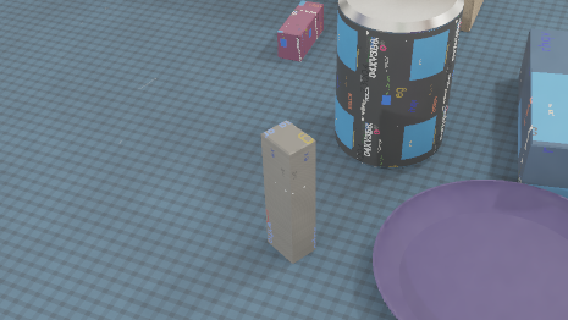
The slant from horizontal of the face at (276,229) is 90°.
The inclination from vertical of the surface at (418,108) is 0°.
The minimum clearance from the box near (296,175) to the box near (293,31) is 18.6cm.
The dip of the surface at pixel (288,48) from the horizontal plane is 90°.
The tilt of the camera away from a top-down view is 50°.
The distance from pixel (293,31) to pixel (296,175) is 22.4cm.
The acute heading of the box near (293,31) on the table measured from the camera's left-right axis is 67°.
